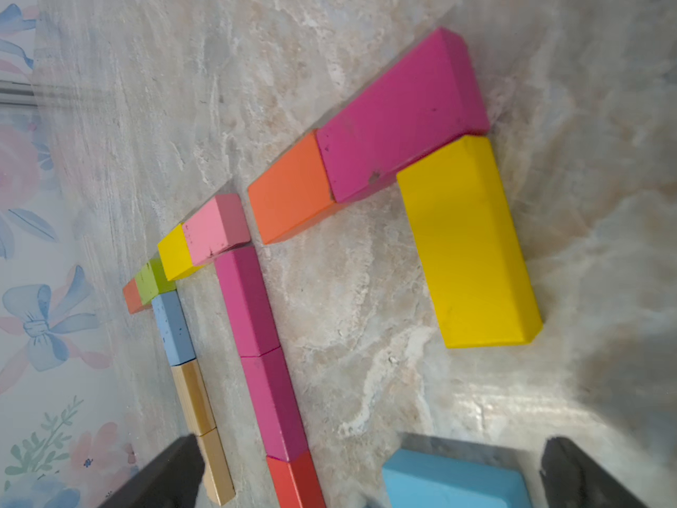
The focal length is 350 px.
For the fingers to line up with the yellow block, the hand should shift 27 millimetres right.
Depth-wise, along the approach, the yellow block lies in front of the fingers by 35 millimetres.
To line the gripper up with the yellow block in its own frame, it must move 42 millimetres up.
